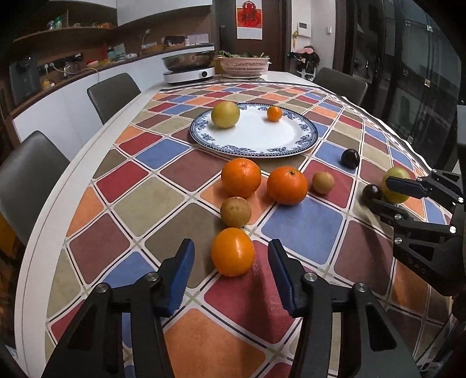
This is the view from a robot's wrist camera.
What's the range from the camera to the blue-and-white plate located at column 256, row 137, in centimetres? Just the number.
27.0
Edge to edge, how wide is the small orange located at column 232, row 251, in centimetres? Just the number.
3.1
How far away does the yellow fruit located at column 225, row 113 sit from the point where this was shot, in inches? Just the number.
10.4
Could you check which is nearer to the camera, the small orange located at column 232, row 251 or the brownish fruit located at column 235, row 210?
small orange
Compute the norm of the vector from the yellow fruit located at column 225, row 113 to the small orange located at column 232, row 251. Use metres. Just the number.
0.227
